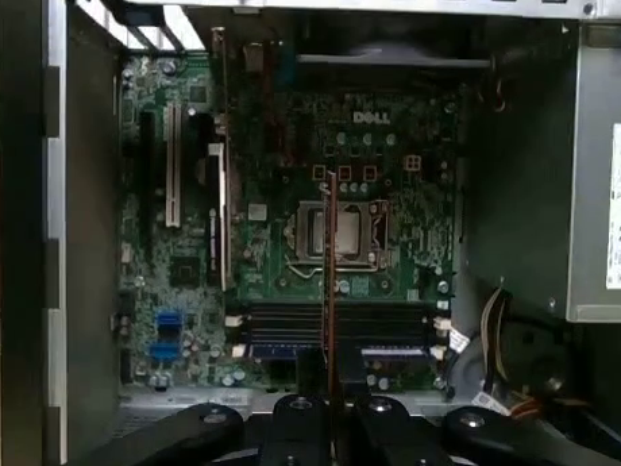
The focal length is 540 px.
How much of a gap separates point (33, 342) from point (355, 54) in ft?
0.641

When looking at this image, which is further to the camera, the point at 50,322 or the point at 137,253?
the point at 137,253

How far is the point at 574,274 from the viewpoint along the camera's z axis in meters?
0.259

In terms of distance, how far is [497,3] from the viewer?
22.8cm

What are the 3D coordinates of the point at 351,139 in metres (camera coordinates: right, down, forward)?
(0.030, -0.068, 0.388)

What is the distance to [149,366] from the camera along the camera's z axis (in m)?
0.393

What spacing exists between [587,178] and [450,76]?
82 millimetres

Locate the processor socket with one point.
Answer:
[343,230]

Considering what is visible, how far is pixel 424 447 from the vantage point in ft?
0.329

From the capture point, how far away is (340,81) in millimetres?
295

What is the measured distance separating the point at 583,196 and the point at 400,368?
0.651ft

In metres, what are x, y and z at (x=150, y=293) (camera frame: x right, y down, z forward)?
(-0.118, 0.044, 0.389)

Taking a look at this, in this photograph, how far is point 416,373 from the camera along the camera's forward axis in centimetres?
40.9

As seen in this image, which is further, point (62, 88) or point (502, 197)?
point (502, 197)

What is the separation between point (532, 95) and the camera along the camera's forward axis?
29.2 centimetres

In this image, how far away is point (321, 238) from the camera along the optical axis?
1.271 feet

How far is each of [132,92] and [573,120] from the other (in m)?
0.283

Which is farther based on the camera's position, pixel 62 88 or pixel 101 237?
pixel 101 237
